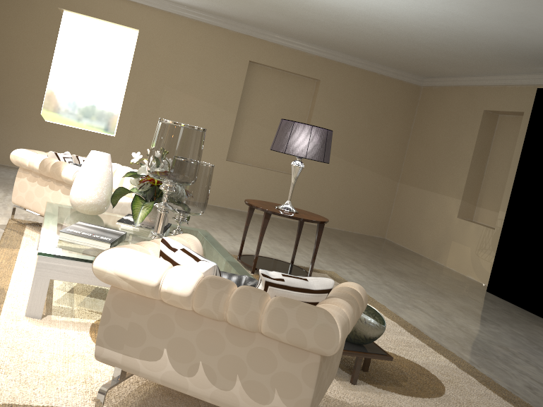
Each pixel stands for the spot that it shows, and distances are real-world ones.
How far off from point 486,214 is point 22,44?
579 cm

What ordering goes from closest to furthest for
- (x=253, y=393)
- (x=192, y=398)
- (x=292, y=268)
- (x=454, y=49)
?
(x=253, y=393), (x=192, y=398), (x=292, y=268), (x=454, y=49)

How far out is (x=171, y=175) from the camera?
2901 mm

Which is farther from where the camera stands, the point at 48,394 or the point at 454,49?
the point at 454,49

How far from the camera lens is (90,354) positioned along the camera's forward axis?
2.55m

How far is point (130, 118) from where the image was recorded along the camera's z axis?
7644 mm

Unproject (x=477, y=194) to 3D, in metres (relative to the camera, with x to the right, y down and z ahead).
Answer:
(2.51, -0.11, 7.64)

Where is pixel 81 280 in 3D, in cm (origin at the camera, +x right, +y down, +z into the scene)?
(-84, 34, 280)

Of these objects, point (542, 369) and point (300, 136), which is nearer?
point (542, 369)

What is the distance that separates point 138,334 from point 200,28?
6.23 metres

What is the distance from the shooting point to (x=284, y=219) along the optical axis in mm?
8519

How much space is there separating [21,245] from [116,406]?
2.08 metres

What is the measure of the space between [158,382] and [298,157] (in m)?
2.95

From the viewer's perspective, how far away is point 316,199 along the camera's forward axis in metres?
8.62

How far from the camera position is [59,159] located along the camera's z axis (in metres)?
4.35

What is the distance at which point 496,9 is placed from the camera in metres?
4.66

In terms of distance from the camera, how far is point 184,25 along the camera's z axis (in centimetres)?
765

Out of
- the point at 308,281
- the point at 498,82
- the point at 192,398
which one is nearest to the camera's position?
the point at 308,281

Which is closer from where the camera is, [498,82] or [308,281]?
[308,281]

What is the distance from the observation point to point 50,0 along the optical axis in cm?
712

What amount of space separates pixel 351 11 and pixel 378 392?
3.96 m

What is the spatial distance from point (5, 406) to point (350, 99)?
280 inches

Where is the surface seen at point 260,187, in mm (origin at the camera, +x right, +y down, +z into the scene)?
(-142, -219, 8332)
